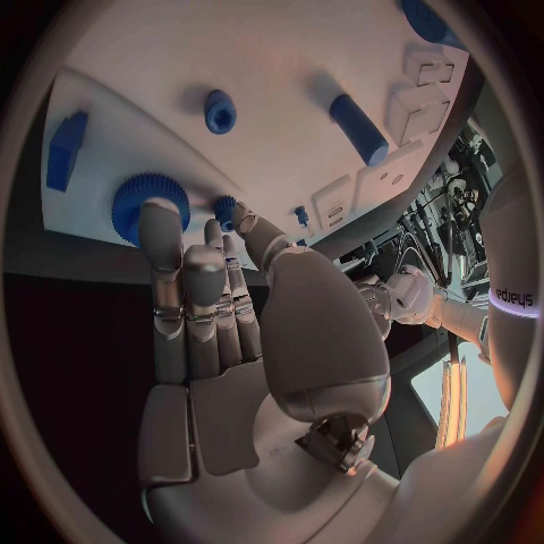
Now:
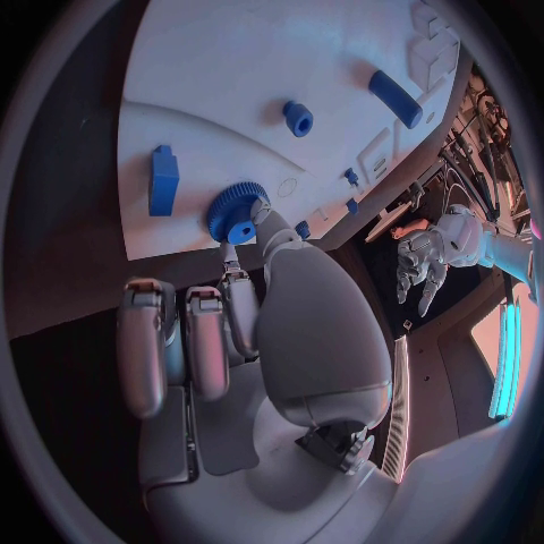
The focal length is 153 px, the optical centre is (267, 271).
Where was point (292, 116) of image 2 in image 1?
[209, 103]
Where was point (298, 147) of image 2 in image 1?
[228, 156]
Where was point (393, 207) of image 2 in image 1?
[346, 260]
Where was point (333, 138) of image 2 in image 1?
[279, 160]
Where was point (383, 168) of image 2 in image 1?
[339, 217]
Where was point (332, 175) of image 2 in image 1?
[280, 207]
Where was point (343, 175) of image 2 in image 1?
[294, 211]
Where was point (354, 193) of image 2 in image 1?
[304, 234]
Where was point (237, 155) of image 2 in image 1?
[157, 146]
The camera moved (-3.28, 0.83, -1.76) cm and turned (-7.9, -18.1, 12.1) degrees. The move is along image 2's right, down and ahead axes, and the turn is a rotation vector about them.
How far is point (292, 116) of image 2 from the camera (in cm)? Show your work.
Match in image 1: (209, 103)
Lens distortion: too large to triangulate
Depth ≈ 6.1 cm
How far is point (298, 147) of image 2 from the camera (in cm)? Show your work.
Match in image 1: (228, 156)
Lens distortion: too large to triangulate
Depth ≈ 9.4 cm
